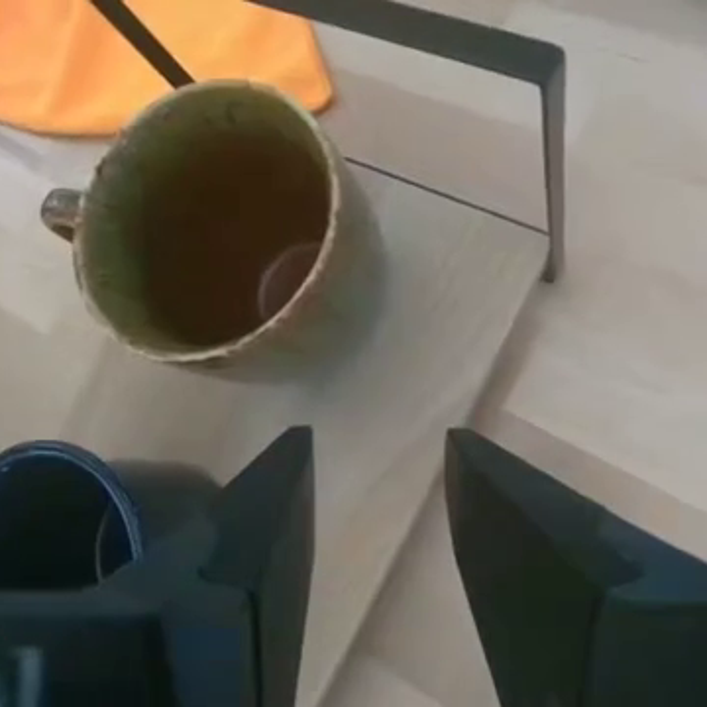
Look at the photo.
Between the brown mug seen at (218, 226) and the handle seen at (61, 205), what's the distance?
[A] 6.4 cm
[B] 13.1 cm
A
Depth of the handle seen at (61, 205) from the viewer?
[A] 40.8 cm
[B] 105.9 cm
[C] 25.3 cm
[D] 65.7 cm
C
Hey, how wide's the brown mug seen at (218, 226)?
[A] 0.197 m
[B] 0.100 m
B
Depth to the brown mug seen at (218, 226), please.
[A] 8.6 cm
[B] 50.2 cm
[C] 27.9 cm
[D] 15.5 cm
C
